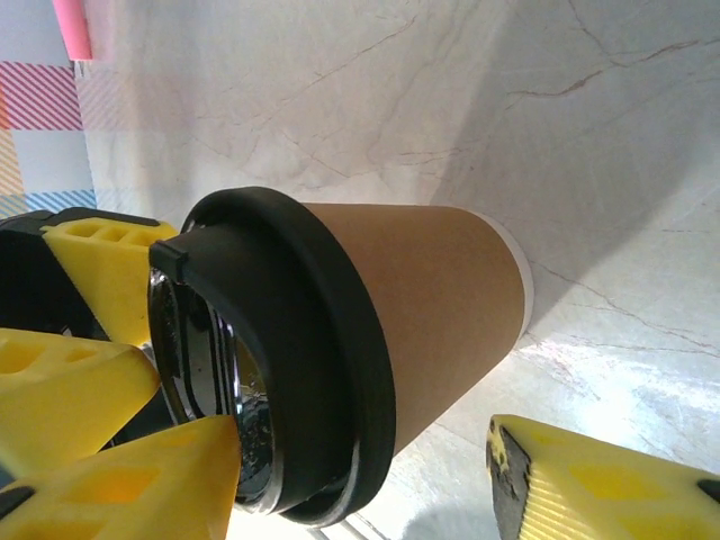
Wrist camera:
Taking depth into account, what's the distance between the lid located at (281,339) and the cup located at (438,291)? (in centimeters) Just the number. 4.7
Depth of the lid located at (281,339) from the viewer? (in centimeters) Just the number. 8.1
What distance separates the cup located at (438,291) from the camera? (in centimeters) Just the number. 11.2
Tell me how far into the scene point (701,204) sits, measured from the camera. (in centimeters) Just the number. 11.7
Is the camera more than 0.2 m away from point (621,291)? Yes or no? no
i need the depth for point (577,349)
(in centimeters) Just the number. 15.0
